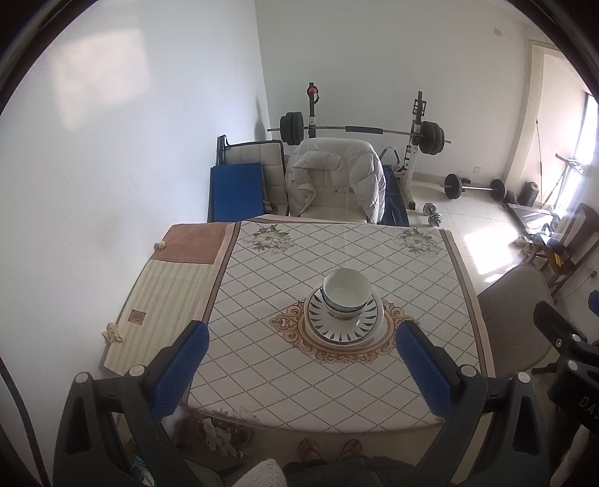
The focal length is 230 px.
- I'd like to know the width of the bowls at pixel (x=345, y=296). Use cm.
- About 11.7 cm.
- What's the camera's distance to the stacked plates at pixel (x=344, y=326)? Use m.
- Looks like 0.562 m.
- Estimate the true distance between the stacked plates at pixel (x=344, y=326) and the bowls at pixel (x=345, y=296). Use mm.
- About 97 mm.
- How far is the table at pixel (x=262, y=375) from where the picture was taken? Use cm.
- It's about 51.0 cm away.
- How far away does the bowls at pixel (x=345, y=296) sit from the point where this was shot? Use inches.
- I'd estimate 20.4 in.
